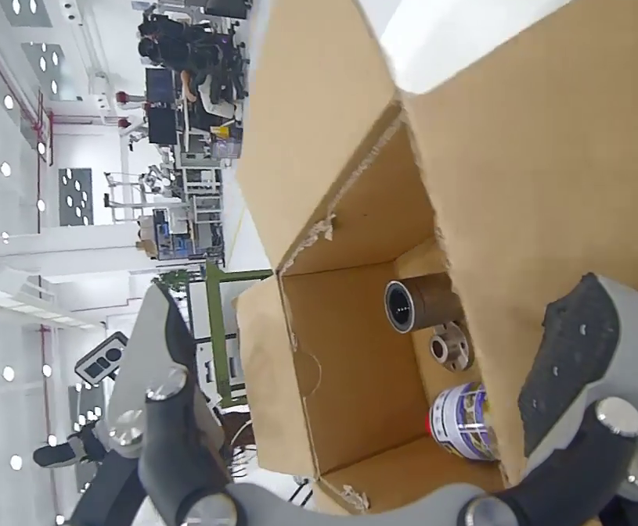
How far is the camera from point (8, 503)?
16.358 feet

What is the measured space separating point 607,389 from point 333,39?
0.192 meters

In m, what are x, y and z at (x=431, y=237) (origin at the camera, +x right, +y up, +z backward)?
(0.119, 0.027, -0.397)

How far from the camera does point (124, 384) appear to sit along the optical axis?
0.307 ft

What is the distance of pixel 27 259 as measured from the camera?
541.9 centimetres

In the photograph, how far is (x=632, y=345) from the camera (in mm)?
65

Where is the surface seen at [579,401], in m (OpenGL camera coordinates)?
(0.050, -0.027, -0.065)

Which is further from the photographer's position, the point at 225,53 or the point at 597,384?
the point at 225,53

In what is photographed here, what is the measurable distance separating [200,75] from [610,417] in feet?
14.632

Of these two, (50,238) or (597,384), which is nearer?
(597,384)

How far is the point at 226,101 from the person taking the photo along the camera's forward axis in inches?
161.69

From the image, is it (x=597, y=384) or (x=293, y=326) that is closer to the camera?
(x=597, y=384)

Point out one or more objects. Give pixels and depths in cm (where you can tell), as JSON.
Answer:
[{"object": "cylinder", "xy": [400, 306]}, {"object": "can", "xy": [463, 419], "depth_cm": 28.3}]

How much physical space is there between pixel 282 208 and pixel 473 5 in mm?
247

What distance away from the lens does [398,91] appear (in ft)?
0.530

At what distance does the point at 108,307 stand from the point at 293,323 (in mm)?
7081

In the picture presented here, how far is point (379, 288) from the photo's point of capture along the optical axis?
0.469 m

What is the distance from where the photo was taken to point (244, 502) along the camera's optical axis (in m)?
0.062
